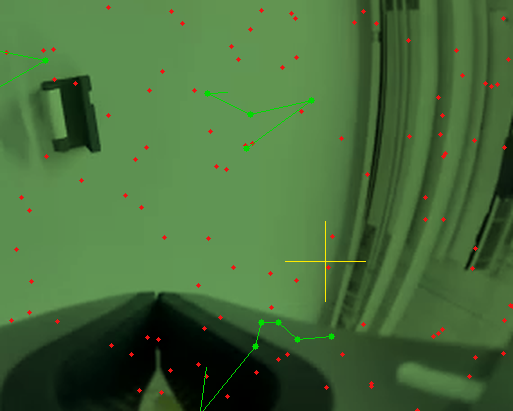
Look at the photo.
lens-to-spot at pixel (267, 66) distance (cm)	81
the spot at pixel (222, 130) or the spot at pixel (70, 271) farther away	spot at pixel (222, 130)
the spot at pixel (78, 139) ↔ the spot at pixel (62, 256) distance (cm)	32
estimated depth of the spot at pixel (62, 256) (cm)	57
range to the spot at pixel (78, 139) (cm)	46
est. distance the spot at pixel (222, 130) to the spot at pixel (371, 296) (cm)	148
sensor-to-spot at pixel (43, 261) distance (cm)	54
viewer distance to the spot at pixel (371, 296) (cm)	175
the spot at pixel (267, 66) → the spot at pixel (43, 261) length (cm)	87
